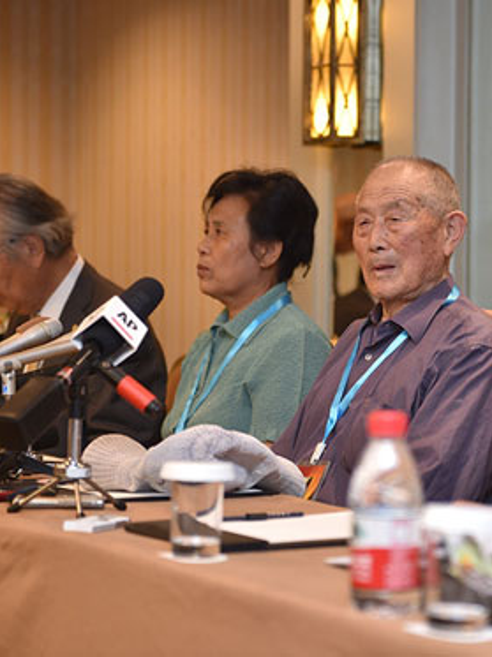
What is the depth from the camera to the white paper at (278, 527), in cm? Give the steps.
Opposite edges: (223, 531), (351, 518)
Real size across the view ≈ 20.4 cm
Apparent size = √((351 − 223)² + (531 − 518)²) = 129 px
Focal length ≈ 1150 px
Distance = focal length × real size / apparent size = 1150 × 20.4 / 129 = 181.9 cm
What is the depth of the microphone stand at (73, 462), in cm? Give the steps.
Opposite edges: (79, 374), (79, 518)
Real size across the view ≈ 25.7 cm
Apparent size = 518 − 374 = 144 px
Distance = focal length × real size / apparent size = 1150 × 25.7 / 144 = 205.2 cm
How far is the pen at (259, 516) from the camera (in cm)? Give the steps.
Opposite edges: (223, 519), (304, 513)
Real size across the view ≈ 13.8 cm
Apparent size = √((304 − 223)² + (519 − 513)²) = 81 px
Distance = focal length × real size / apparent size = 1150 × 13.8 / 81 = 195.9 cm
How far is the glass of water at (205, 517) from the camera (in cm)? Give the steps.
Opposite edges: (200, 461), (200, 562)
Real size across the view ≈ 14.1 cm
Apparent size = 562 − 461 = 101 px
Distance = focal length × real size / apparent size = 1150 × 14.1 / 101 = 160.5 cm
